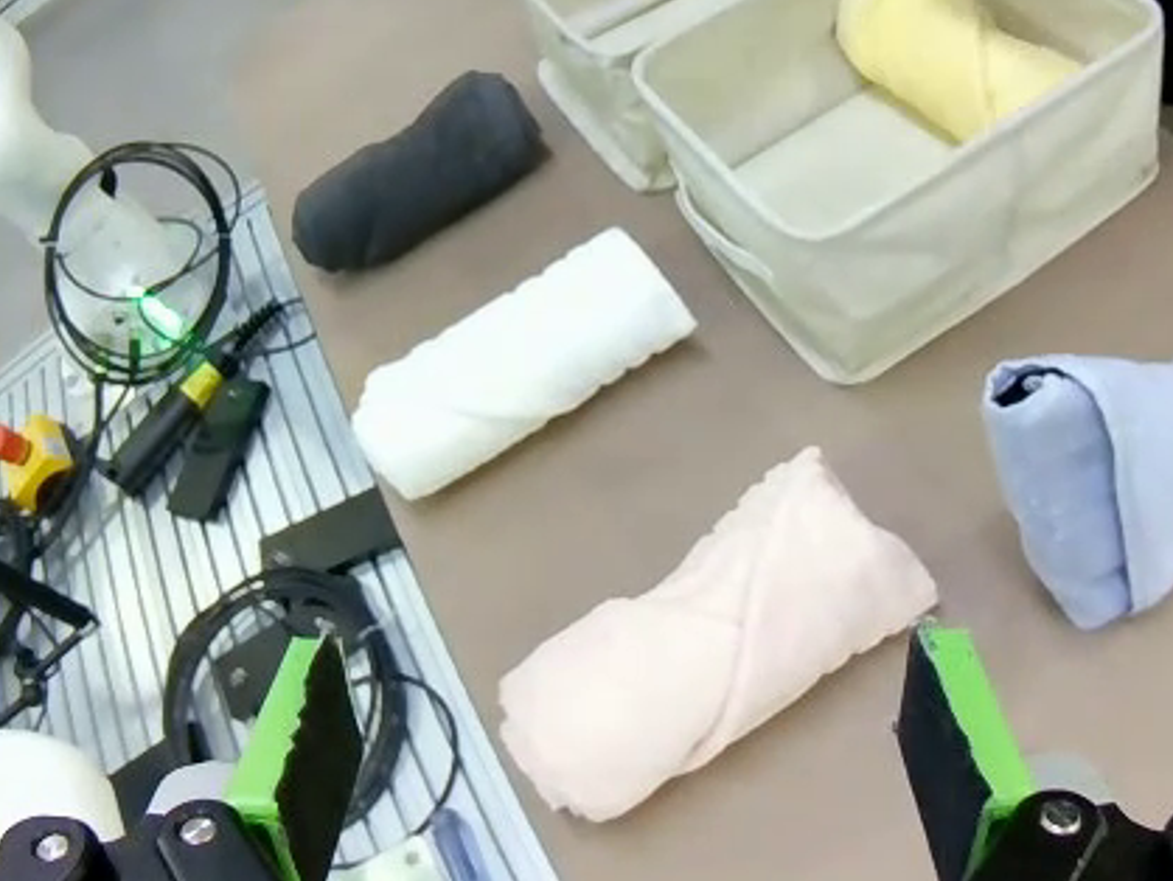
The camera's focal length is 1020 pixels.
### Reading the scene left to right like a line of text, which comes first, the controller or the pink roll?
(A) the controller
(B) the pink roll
A

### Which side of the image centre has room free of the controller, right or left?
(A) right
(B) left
A

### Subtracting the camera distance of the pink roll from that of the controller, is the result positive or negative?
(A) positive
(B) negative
A

